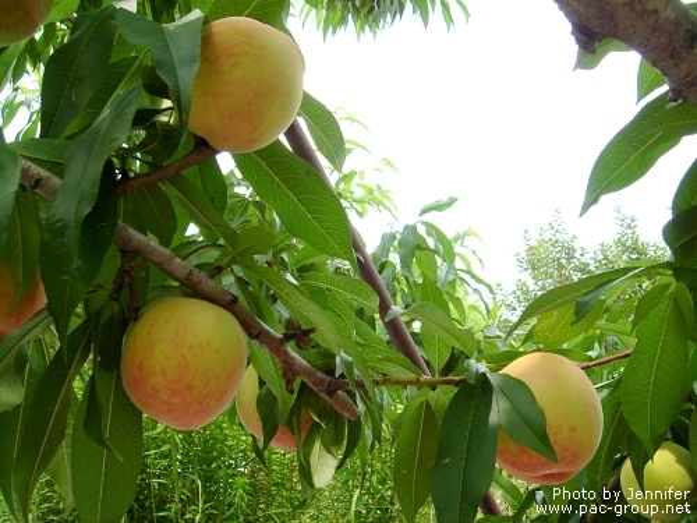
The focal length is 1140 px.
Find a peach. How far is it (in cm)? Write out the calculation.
Position in the image: (246, 84)
Endpoints: (232, 151), (257, 21)
Size in the image = √((257 − 232)² + (151 − 21)²) = 132 px
Actual size ≈ 7.0 cm
Distance from the camera = focal length × actual size ÷ size in the image = 1140 × 7.0 ÷ 132 = 60.5 cm
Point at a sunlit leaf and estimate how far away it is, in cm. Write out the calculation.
Position in the image: (657, 373)
Endpoints: (650, 453), (671, 293)
Size in the image = √((671 − 650)² + (453 − 293)²) = 161 px
Actual size ≈ 10.4 cm
Distance from the camera = focal length × actual size ÷ size in the image = 1140 × 10.4 ÷ 161 = 73.6 cm
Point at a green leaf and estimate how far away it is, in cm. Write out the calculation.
Position in the image: (82, 211)
Endpoints: (60, 336), (127, 91)
Size in the image = √((127 − 60)² + (336 − 91)²) = 254 px
Actual size ≈ 12.4 cm
Distance from the camera = focal length × actual size ÷ size in the image = 1140 × 12.4 ÷ 254 = 55.7 cm
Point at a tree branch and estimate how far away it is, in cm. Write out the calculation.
Position in the image: (211, 294)
Endpoints: (24, 161), (358, 412)
Size in the image = √((358 − 24)² + (412 − 161)²) = 418 px
Actual size ≈ 23.9 cm
Distance from the camera = focal length × actual size ÷ size in the image = 1140 × 23.9 ÷ 418 = 65.2 cm
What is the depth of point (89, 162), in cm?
54.9
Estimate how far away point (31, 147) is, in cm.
58.2
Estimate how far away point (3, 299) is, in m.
0.621
